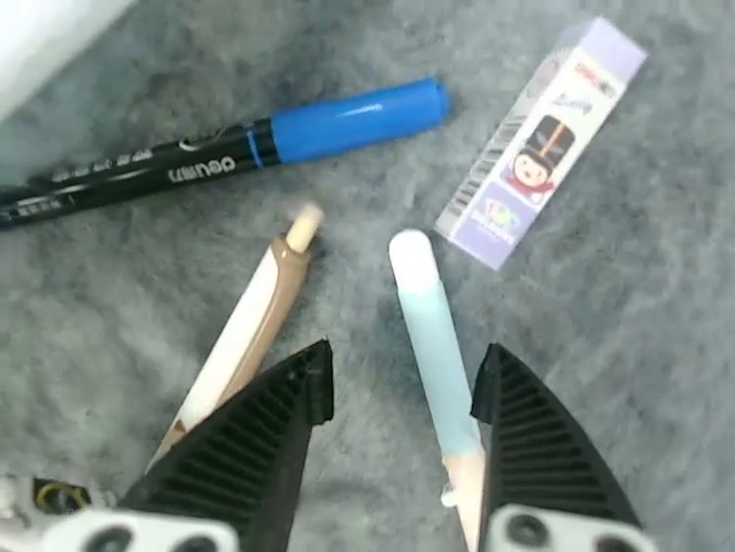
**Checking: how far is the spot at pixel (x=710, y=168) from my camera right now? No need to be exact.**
Around 14 centimetres

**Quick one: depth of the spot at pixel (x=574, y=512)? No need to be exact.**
Around 8 centimetres

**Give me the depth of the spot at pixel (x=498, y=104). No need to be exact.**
Around 13 centimetres

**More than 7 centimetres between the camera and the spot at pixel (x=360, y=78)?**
Yep

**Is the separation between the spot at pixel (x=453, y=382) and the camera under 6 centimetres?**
Nope

